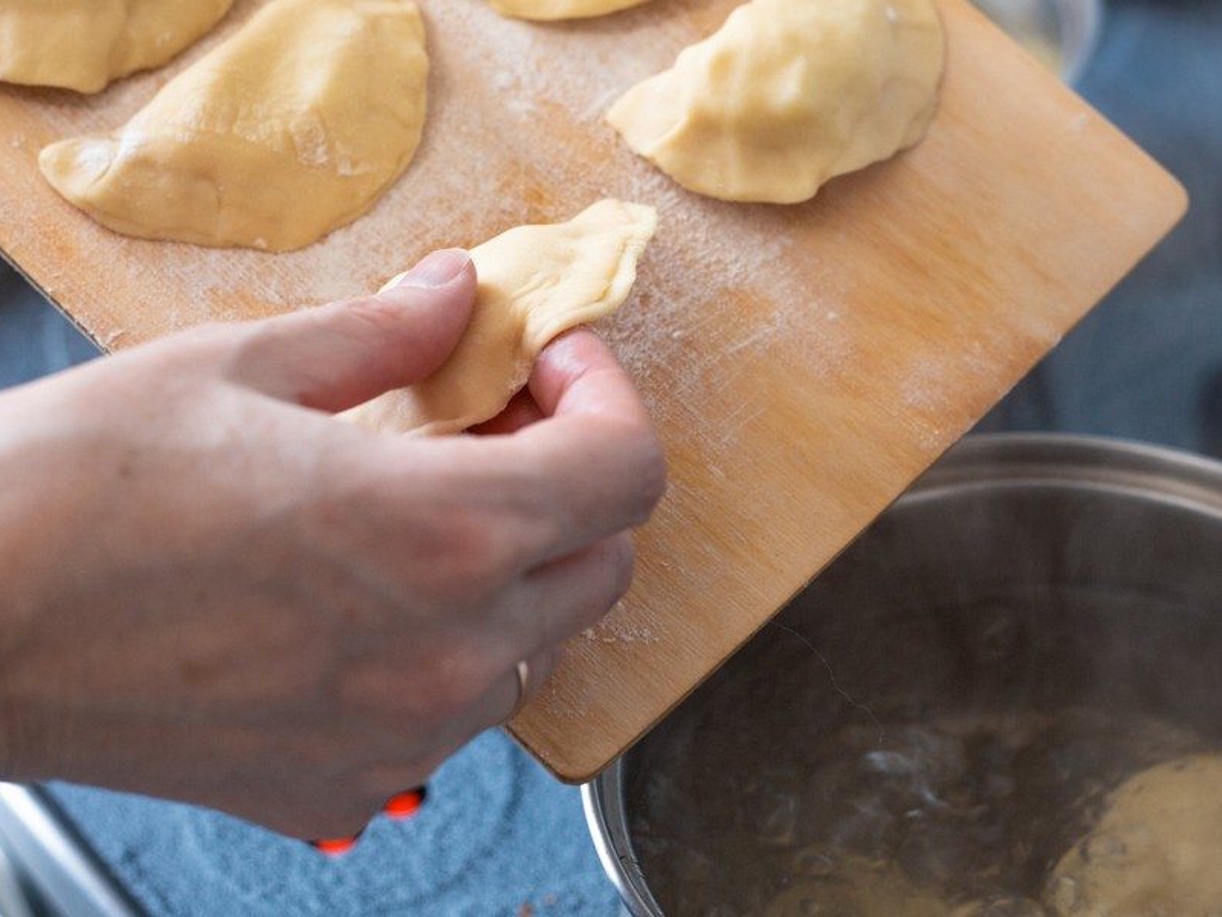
Where along the depth axis is the pale dough dumpling near [520, 314], counting from the camera in cm? Answer in JSON. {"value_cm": 46.4}
Please compute the straight-line distance between pixel [692, 434] and the pale dough dumpling near [520, 314]. Measure in cm. Answer in JSON. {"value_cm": 5.8}
For my depth test, please say which of pixel [967, 355] and pixel [28, 483] is the farther object. Answer in JSON. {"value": "pixel [967, 355]"}
Are the camera and pixel [177, 181] separated by more than 110 centimeters? Answer in JSON. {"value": false}
Can you tell how far pixel [692, 434] is from the camera in cm? Answer in JSON. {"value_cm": 49.6}
How much distance lies between pixel [967, 355] and pixel [28, 483], point to point in cm? Answer in JSON. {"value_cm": 24.6}
